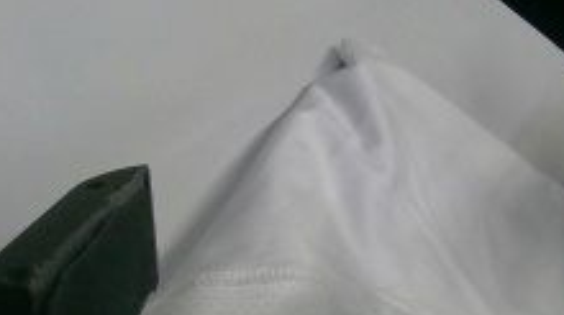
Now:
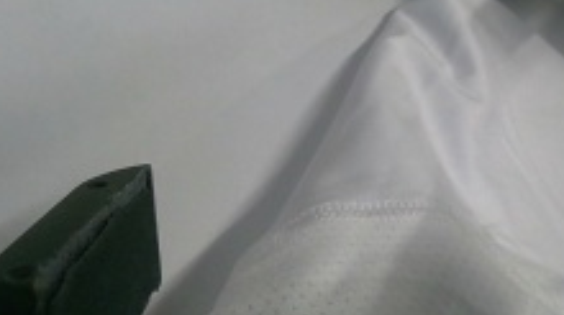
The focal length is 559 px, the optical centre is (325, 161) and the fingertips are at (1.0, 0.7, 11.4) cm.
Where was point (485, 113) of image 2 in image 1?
[389, 182]
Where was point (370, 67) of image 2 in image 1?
[275, 141]
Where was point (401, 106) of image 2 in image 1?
[295, 178]
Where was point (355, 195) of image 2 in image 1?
[230, 265]
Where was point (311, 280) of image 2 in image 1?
out of view
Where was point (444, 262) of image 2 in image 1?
out of view
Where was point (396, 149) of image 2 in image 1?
[278, 220]
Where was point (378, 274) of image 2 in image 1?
out of view
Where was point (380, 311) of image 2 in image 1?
out of view
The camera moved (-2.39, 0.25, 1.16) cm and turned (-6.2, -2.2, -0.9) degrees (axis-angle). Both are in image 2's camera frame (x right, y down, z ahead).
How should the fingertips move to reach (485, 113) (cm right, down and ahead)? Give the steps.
In image 1: (389, 182)
Lens distortion: small
With the camera's turn undone = (389, 182) rotated by (6.2, 2.2, 0.9) degrees = (411, 123)
Shift in x = 411 - 485 = -74 px
Pixels from centre = 411 - 325 = 86 px
Depth = (focal length × move right - pixels from centre × move ahead) / shift = (559 × (-2.39) - 86 × 1.16) / (-74) = (-1336.01 - 99.76) / (-74) = -1435.77 / (-74) = 19.4 cm
Right of the camera = (x - centre x) × depth / focal length = (485 - 325) × 19.4 / 559 = 5.6 cm
Down from the camera = (y - centre y) × depth / focal length = (113 - 161) × 19.4 / 559 = -1.7 cm
Offset = (right, down, depth) - fingertips = (5.6, -1.7, 19.4) - (1.0, 0.7, 11.4) = (4.6, -2.4, 8.0) cm
If I closed now, would that point be between the fingertips? no
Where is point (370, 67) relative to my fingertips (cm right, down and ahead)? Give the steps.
In image 1: (275, 141)
Lens distortion: small
With the camera's turn undone = (275, 141) rotated by (6.2, 2.2, 0.9) degrees = (297, 79)
Shift in x = 297 - 370 = -73 px
Pixels from centre = 297 - 325 = -28 px
Depth = (focal length × move right - pixels from centre × move ahead) / shift = (559 × (-2.39) - (-28) × 1.16) / (-73) = (-1336.01 - (-32.48)) / (-73) = -1303.53 / (-73) = 17.9 cm
Right of the camera = (x - centre x) × depth / focal length = (370 - 325) × 17.9 / 559 = 1.4 cm
Down from the camera = (y - centre y) × depth / focal length = (67 - 161) × 17.9 / 559 = -3.0 cm
Offset = (right, down, depth) - fingertips = (1.4, -3.0, 17.9) - (1.0, 0.7, 11.4) = (0.4, -3.7, 6.5) cm
If I closed now, would that point be between the fingertips? no
